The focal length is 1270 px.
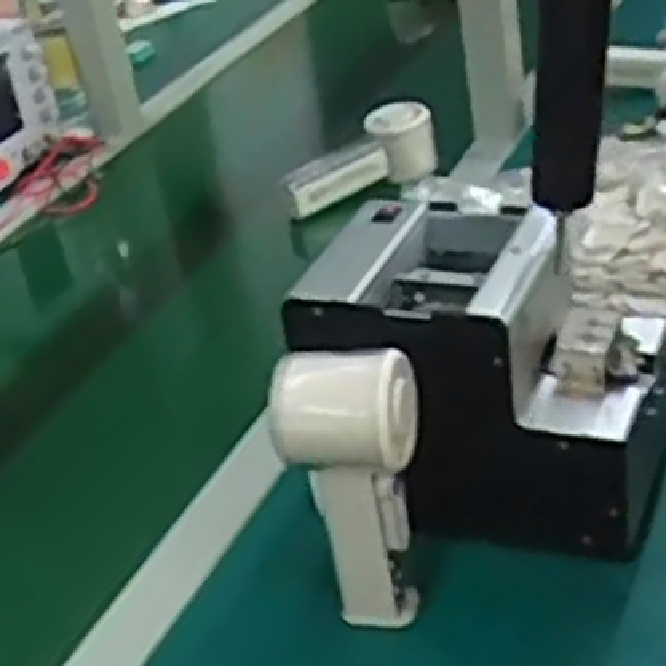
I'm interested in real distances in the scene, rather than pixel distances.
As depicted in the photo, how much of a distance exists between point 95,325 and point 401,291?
0.901 m

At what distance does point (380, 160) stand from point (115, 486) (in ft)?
2.586

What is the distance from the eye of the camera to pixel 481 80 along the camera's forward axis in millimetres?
1162

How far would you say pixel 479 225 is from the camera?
0.743m

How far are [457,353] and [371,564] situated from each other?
0.114m

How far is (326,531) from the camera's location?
2.127ft

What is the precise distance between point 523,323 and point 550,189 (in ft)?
0.231

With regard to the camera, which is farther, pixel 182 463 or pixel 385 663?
pixel 182 463

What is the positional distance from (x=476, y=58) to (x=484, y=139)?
2.95 inches

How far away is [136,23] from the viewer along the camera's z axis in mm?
1800

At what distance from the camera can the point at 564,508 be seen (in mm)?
671

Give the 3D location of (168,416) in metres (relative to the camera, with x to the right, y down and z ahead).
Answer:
(-0.225, 0.114, 1.735)

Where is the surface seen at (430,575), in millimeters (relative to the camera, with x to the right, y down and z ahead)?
(52, 129, 680)

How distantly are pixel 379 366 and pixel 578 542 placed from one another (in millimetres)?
165

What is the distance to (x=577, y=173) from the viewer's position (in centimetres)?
63.8

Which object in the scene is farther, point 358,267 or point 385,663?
point 358,267

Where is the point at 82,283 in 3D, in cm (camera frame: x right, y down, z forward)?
(-28.7, -5.7, 144.4)

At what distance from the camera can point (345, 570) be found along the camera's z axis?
0.641 meters

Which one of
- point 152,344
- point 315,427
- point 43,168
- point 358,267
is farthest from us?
point 152,344

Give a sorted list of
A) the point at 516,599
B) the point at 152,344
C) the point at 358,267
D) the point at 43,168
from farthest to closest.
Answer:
the point at 152,344 → the point at 43,168 → the point at 358,267 → the point at 516,599

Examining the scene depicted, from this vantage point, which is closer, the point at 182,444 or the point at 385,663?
the point at 385,663

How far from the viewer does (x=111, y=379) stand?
1.639m

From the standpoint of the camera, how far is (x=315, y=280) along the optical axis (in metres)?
0.748
